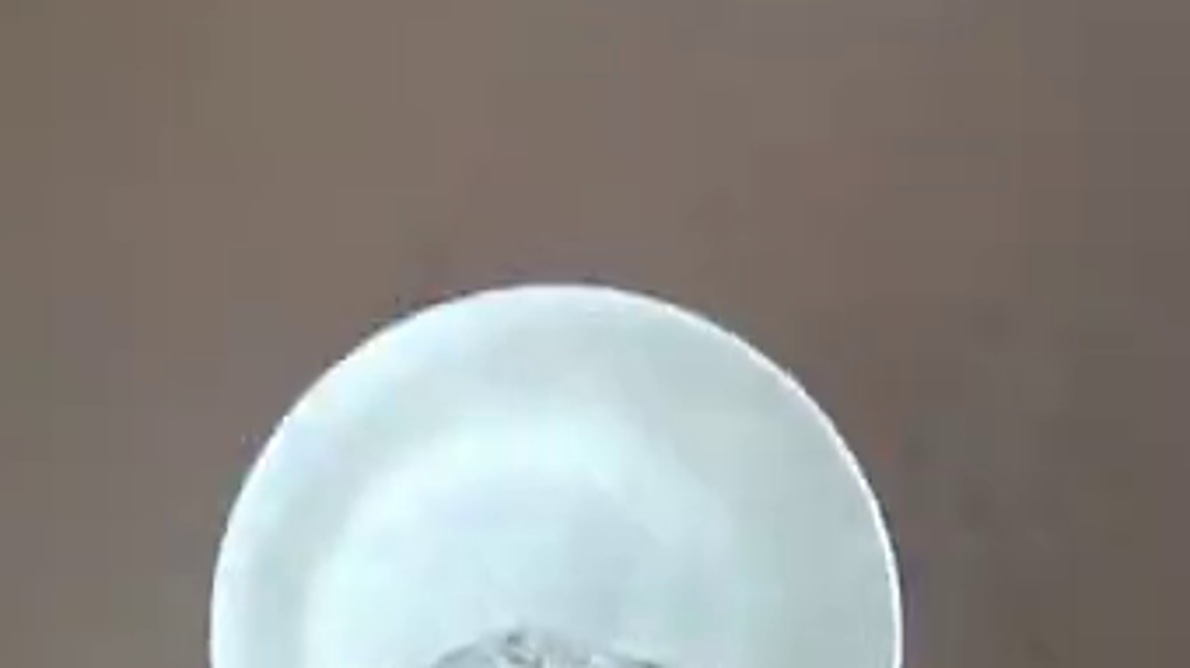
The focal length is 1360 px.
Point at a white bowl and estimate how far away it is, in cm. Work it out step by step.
Position in the image: (554, 515)
Edges: (225, 527), (892, 555)
Apparent size = √((892 − 225)² + (555 − 527)²) = 668 px
True size ≈ 11.6 cm
Depth = focal length × true size ÷ apparent size = 1360 × 11.6 ÷ 668 = 23.6 cm
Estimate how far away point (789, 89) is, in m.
0.31
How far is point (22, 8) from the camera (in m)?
0.29
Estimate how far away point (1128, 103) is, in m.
0.33
